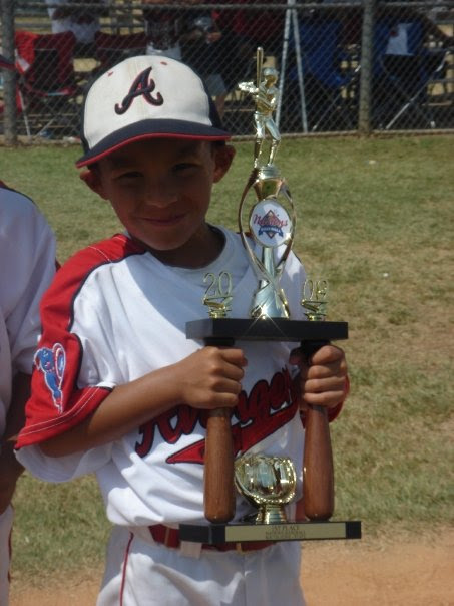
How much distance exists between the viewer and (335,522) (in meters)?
1.76

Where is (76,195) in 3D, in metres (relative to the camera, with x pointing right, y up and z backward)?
(-1.27, 0.91, -8.99)

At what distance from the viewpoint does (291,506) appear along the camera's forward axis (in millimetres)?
2074

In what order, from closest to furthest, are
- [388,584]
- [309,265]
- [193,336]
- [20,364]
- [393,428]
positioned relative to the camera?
[193,336], [20,364], [388,584], [393,428], [309,265]

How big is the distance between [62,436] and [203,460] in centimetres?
26

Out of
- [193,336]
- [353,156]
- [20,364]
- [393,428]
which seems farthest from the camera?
[353,156]

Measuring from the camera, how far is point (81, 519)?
421 cm

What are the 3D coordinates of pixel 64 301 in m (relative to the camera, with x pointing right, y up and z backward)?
(-0.30, 0.00, -1.93)

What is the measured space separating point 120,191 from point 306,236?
19.1 feet

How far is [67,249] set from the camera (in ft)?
24.3

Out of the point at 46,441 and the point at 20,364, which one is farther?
the point at 20,364

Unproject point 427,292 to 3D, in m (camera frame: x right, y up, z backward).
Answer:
(1.27, 0.07, -6.71)

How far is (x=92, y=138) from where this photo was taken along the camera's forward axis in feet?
6.48

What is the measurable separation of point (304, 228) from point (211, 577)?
607 centimetres

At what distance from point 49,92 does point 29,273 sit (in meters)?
9.01

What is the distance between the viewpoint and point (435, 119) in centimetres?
1145

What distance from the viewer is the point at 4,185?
2289 millimetres

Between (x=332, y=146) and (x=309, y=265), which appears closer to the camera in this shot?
(x=309, y=265)

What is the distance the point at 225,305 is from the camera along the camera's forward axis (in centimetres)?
183

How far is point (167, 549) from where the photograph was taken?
6.61 feet

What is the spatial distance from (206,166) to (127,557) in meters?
0.77

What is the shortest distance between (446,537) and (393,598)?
499 mm
